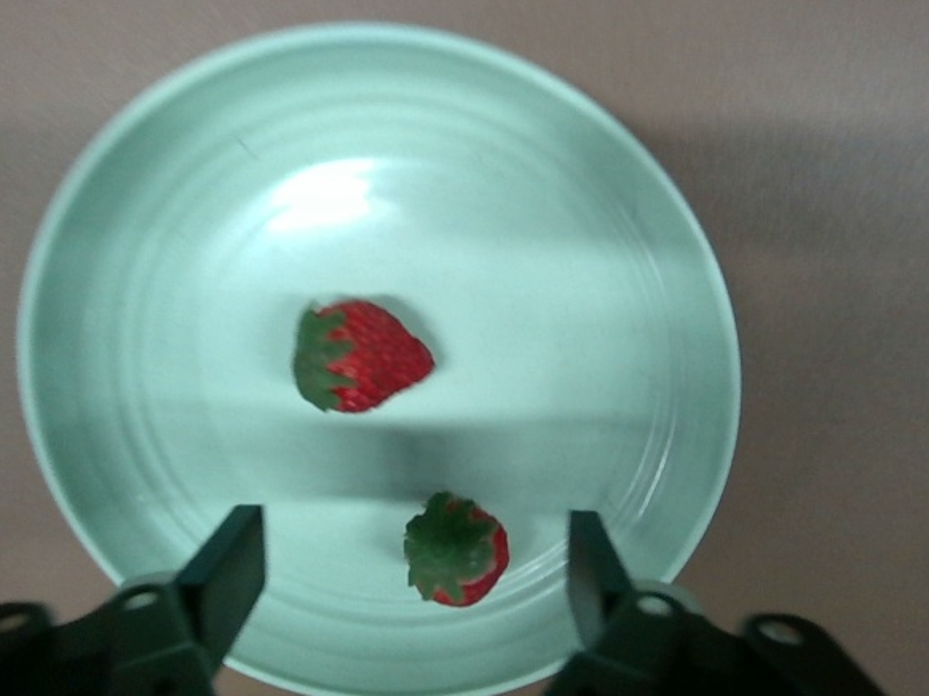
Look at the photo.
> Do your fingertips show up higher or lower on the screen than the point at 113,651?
higher
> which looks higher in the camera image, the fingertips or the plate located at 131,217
the plate located at 131,217
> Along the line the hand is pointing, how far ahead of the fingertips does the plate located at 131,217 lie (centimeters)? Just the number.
1.4
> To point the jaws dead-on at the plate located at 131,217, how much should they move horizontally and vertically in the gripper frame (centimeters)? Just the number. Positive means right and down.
-8.0, -9.0
